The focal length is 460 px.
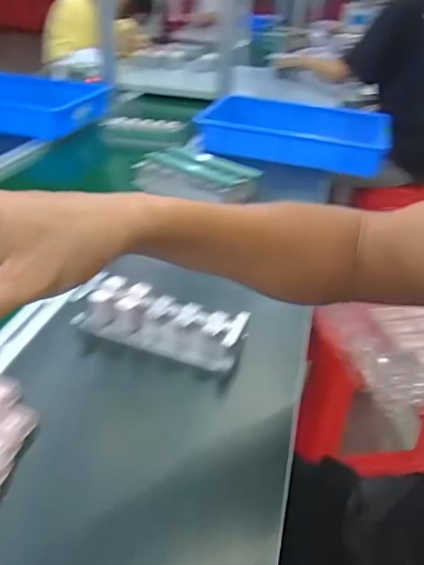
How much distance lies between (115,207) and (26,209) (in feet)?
0.166

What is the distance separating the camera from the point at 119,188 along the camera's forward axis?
121.8 cm

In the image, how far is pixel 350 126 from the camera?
45.79 inches

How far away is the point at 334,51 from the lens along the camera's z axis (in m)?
2.138

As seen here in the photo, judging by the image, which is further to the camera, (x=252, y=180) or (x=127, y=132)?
(x=127, y=132)

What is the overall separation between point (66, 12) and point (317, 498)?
1939mm

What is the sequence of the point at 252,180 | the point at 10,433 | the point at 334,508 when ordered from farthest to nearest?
the point at 252,180
the point at 334,508
the point at 10,433

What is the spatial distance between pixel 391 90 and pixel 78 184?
111.4cm

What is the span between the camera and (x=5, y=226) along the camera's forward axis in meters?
0.261

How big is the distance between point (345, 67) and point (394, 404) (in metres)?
1.112

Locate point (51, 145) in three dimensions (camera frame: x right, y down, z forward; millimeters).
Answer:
(-392, -336, 1119)

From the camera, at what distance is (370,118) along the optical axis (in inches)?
45.58

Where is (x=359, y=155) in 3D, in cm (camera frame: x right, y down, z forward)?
(31.3, -27.1, 95.0)

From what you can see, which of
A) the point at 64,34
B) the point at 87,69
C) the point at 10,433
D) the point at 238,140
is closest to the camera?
the point at 10,433

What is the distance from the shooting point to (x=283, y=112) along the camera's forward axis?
117.9 cm

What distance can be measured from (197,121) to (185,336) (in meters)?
0.661

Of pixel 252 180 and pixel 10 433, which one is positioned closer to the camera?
pixel 10 433

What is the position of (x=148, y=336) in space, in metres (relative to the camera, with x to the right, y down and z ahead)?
(-0.071, 0.059, 0.529)

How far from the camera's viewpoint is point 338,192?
62.57 inches

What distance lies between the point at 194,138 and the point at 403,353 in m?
0.689

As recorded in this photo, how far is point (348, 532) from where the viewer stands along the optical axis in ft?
1.405

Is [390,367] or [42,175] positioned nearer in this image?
[390,367]

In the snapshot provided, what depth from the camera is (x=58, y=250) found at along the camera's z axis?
0.267m
